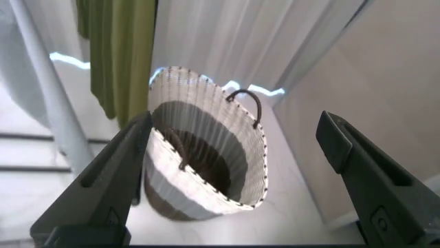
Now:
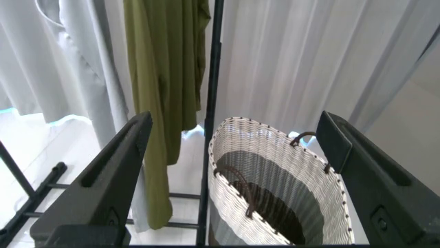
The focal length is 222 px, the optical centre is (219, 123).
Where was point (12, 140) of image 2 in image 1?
out of view
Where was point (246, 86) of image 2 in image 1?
[188, 30]
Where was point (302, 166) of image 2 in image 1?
[235, 120]
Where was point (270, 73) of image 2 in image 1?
[214, 18]
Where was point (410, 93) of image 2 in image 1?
[333, 57]
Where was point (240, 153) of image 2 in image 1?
[177, 103]
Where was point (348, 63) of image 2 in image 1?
[290, 19]
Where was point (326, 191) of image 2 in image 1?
[252, 144]
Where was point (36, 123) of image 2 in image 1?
out of view
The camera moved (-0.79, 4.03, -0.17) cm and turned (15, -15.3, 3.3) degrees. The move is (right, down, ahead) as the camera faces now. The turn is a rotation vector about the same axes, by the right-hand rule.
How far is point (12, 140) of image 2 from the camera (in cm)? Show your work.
In image 1: out of view, so can't triangulate
Depth by eye ≈ 118.3 cm
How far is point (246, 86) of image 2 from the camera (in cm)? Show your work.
In image 1: (188, 30)
Lens distortion: small
Without the rotation = (188, 30) rotated by (-15, 15.3, -3.3) degrees = (245, 93)
Parallax in y = 93 - 86 = 7 px, too small to triangulate
Depth by eye ≈ 131.0 cm
